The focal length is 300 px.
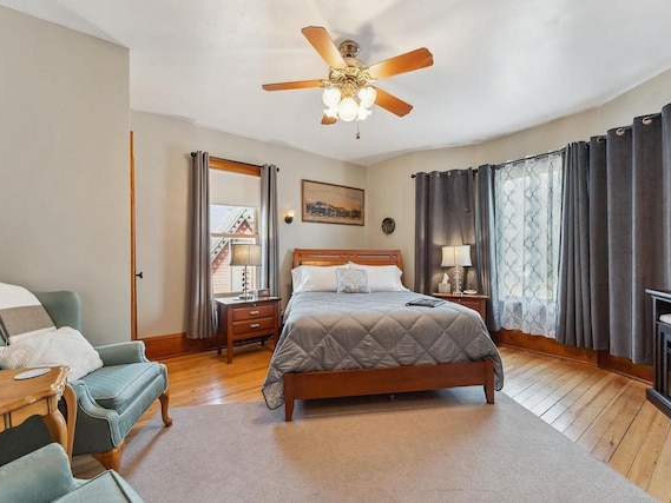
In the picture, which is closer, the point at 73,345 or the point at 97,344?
the point at 73,345

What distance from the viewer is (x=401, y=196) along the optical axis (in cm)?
497

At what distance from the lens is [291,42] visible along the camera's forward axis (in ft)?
7.33

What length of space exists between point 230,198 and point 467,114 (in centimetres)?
311

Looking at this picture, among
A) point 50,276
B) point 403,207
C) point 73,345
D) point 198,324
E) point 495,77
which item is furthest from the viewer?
point 403,207

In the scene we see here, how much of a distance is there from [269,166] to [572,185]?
369 centimetres

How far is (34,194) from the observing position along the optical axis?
81.1 inches

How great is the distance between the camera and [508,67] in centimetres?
249

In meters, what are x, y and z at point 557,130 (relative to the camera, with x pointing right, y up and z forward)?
(2.64, 1.44, 3.51)

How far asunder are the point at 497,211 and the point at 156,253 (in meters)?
4.36

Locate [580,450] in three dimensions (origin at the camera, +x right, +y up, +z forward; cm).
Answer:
(155, -126, 186)

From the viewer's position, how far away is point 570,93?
2896 millimetres

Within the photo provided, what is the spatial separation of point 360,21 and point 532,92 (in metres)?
1.97

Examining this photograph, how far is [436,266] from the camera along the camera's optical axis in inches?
175

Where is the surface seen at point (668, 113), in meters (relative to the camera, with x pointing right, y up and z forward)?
(2.74, 1.14, 2.41)

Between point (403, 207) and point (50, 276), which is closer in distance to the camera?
point (50, 276)

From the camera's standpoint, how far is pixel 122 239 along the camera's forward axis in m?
2.38

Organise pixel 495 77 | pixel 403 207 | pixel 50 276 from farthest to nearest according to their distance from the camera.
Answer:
pixel 403 207 > pixel 495 77 > pixel 50 276

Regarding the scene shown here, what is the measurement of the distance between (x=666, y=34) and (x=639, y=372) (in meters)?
2.86

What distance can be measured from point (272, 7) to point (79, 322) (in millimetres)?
2411

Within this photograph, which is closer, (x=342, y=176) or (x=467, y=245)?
(x=467, y=245)

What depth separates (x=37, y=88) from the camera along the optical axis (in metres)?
2.07

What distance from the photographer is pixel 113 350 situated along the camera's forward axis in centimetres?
206
